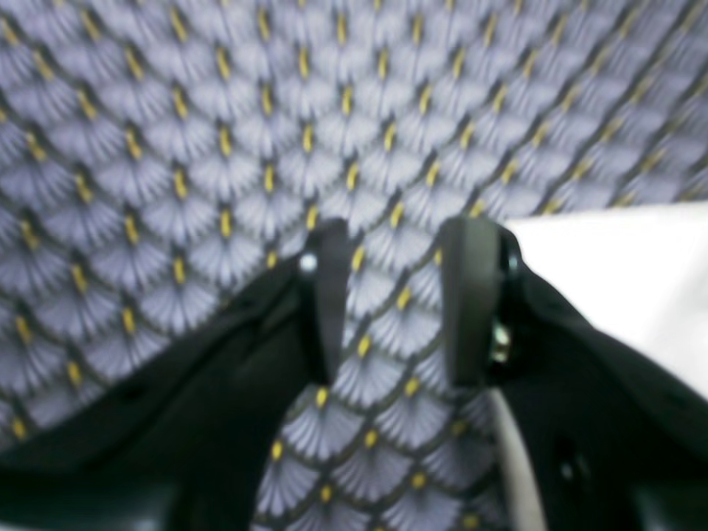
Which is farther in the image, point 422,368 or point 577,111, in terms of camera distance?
point 577,111

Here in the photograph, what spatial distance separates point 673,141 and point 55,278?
0.297m

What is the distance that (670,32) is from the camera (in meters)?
0.201

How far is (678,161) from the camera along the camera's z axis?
191 millimetres

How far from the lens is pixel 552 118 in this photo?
0.194 m

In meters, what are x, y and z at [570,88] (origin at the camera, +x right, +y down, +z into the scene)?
(0.113, -0.092, 0.197)

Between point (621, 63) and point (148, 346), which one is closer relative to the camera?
point (148, 346)

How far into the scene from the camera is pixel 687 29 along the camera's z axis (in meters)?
0.202

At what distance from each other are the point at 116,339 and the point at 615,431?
17.7 cm

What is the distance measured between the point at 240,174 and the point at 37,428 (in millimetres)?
127

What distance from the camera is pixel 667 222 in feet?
0.549

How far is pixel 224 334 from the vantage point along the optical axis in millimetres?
76

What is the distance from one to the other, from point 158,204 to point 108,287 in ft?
0.128

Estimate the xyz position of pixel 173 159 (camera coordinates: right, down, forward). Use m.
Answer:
(-0.076, -0.045, 0.183)

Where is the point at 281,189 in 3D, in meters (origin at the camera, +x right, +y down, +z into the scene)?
(-0.031, -0.033, 0.181)

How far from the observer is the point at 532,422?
3.23 inches

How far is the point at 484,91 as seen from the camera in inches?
7.65

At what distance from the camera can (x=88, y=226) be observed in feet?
0.584

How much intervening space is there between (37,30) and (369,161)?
0.156 m

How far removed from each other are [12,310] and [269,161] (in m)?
0.118
